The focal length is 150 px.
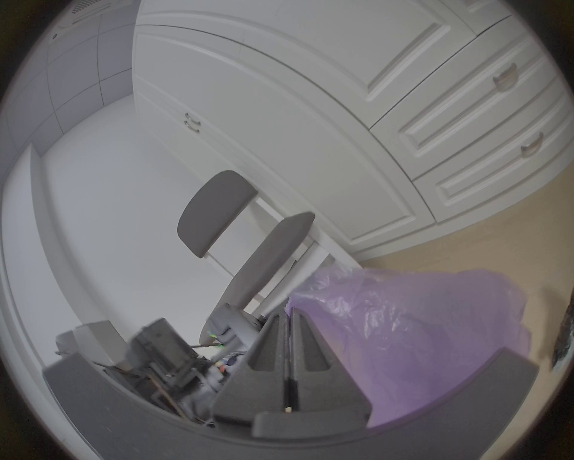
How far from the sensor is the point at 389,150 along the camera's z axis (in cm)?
32.8

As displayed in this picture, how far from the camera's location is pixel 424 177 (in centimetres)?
32.1

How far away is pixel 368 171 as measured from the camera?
1.315 ft

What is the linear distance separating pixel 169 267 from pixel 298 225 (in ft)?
3.031

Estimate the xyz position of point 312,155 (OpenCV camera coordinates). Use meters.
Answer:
(0.081, -0.236, 0.455)

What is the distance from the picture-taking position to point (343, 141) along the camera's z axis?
0.377m

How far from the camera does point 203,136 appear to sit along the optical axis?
0.602 m

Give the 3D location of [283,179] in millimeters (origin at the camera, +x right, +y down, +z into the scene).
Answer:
(-10, -196, 584)

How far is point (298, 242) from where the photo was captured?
0.278 meters

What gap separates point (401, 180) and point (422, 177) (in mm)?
61

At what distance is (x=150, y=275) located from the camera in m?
0.726

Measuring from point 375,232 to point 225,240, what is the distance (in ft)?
2.915

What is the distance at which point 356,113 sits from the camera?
30.6cm

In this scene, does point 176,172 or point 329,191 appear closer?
point 329,191

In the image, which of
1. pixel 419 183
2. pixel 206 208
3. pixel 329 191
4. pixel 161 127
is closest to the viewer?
pixel 419 183

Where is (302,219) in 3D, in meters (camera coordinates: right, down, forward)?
(0.032, -0.021, 0.299)

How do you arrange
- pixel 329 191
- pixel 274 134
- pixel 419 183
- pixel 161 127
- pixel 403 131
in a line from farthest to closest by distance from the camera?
pixel 161 127
pixel 329 191
pixel 274 134
pixel 419 183
pixel 403 131

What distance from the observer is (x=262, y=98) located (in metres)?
0.380

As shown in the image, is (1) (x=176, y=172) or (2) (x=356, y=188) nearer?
(2) (x=356, y=188)

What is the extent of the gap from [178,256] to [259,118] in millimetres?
889

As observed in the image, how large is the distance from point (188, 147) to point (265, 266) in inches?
33.42

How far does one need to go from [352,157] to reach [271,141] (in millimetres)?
269

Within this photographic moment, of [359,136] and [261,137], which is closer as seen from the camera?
[359,136]
